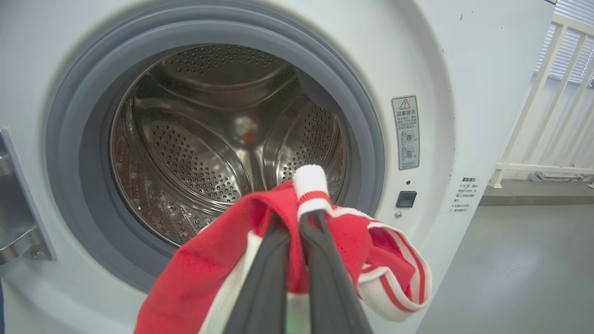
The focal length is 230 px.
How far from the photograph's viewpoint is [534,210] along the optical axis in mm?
1433

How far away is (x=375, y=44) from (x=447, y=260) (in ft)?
0.993

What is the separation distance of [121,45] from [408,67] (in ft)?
0.817

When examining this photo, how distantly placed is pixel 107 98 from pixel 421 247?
15.30 inches

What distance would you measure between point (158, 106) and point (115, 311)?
0.420m

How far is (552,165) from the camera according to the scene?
1.597 meters

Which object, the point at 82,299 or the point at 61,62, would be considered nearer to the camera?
the point at 61,62

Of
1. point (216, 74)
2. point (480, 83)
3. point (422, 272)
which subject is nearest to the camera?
point (422, 272)

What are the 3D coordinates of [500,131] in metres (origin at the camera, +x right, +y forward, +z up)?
(0.227, 0.247, 0.055)

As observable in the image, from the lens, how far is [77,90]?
0.177m

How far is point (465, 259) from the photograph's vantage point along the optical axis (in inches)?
37.19

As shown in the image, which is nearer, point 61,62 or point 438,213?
point 61,62

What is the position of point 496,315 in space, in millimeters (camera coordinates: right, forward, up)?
(634, 697, -432)

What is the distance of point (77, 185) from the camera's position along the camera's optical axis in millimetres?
208

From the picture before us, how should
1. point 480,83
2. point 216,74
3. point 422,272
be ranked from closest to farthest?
1. point 422,272
2. point 480,83
3. point 216,74

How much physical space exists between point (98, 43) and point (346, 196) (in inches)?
11.24

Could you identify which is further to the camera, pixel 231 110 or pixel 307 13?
pixel 231 110

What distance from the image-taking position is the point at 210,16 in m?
0.175

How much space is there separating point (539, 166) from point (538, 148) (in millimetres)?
147

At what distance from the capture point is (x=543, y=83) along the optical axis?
1.270m

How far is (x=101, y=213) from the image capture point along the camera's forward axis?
241 millimetres

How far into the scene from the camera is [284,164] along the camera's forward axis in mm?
631

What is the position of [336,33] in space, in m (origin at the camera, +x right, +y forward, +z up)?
(0.033, 0.195, 0.129)
